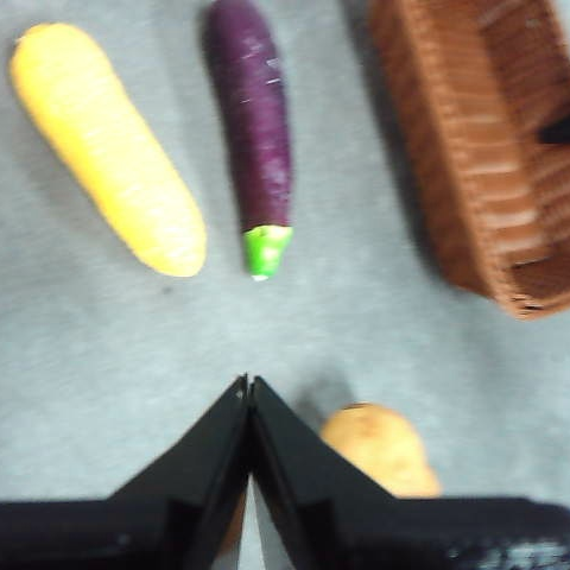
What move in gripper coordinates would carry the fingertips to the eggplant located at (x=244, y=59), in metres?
left 0.003 metres, up 0.084 metres, forward 0.218 metres
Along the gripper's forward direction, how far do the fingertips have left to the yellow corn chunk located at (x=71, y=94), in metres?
approx. 0.149 metres
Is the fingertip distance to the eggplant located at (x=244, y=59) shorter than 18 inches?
yes
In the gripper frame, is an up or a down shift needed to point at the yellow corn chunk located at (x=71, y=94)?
up
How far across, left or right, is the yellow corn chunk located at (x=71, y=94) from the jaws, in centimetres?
left 8.1 centimetres
